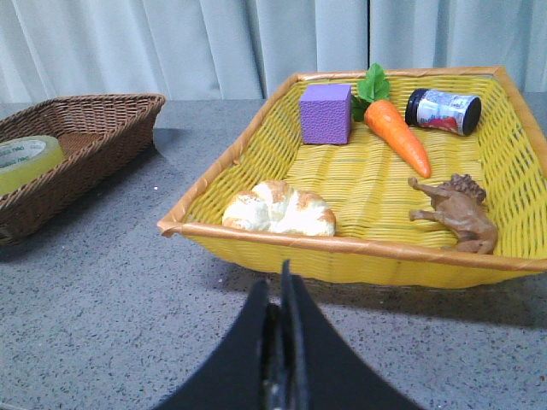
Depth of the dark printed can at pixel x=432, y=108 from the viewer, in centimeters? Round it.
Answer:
Around 52 centimeters.
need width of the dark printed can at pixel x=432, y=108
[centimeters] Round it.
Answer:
Close to 4 centimeters.
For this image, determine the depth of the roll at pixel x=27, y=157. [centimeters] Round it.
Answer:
The roll at pixel x=27, y=157 sits about 52 centimeters away.
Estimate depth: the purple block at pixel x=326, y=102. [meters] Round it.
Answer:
Its depth is about 0.52 meters.
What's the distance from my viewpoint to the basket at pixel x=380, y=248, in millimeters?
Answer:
Somewhere near 277 millimeters.
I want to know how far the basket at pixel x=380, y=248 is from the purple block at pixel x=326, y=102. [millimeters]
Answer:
Best guess: 281 millimeters.
